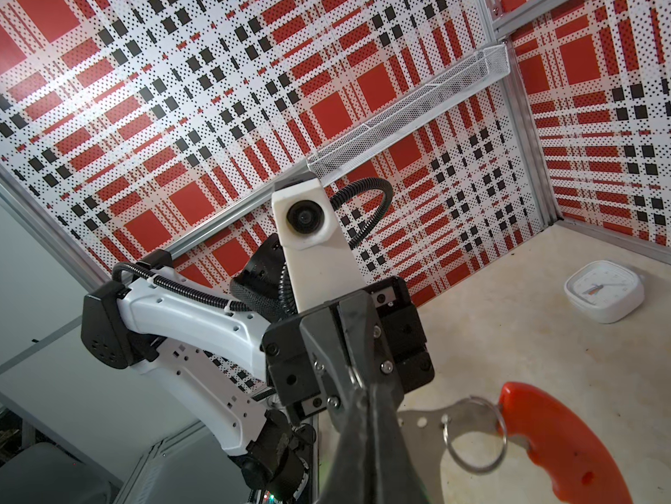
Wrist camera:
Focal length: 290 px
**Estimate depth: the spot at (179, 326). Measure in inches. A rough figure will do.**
14 inches from the camera.

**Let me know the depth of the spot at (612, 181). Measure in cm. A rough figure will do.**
The spot at (612, 181) sits about 53 centimetres away.

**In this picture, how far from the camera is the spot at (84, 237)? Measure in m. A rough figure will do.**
It's roughly 0.71 metres from the lens.

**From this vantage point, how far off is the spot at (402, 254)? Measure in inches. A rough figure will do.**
About 30 inches from the camera.

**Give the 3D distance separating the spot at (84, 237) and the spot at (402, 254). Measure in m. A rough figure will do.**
Best guess: 0.73 metres.

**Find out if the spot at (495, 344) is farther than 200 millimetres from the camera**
yes

